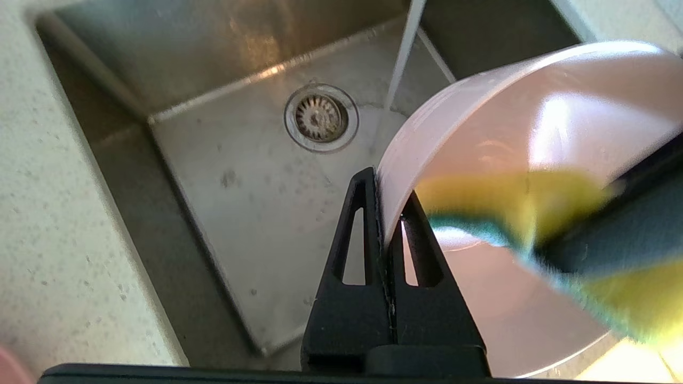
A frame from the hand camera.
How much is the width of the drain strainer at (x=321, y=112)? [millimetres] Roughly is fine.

113 mm.

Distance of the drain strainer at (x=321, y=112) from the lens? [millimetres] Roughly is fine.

541 mm.

